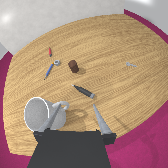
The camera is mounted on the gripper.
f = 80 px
(1) distance camera the marker at (84,91)
I need it in inches. Round it.
Solution: 10
(2) Estimate the distance from the camera to the cylinder at (73,66). I need it in inches. Round it.
Solution: 11
(3) how much further back is the nut at (57,63) compared to the key at (129,64)
I need it in inches. Round it.
Solution: 2
(4) Measure the cylinder at (73,66) to the pen at (49,70), straight line. I need it in inches. Round it.
Solution: 5
(5) Depth-wise, which is further back, the pen at (49,70) or the mug at (40,113)?
Solution: pen
(6) Depth estimate for the spot at pixel (146,52), please. I need it in inches. Round it.
Solution: 12
